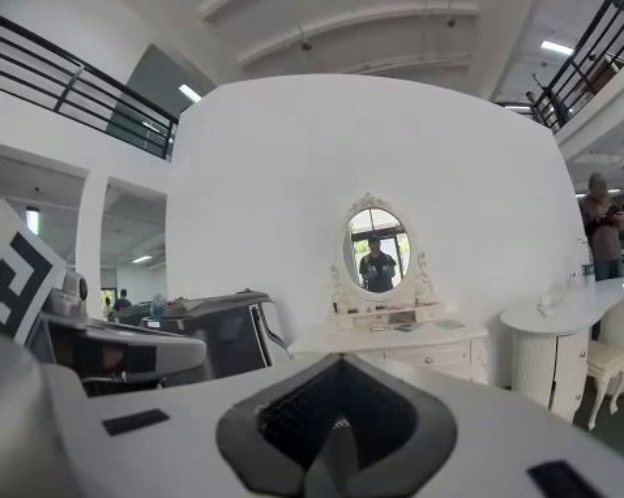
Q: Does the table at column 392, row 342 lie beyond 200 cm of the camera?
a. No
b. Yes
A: a.
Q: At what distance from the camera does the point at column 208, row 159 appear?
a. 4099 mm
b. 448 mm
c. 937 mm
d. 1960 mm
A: d.
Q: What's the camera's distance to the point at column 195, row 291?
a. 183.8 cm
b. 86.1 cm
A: a.
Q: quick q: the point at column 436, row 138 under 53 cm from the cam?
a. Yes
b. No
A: b.
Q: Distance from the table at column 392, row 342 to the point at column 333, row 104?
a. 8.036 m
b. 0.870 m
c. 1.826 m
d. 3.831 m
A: c.
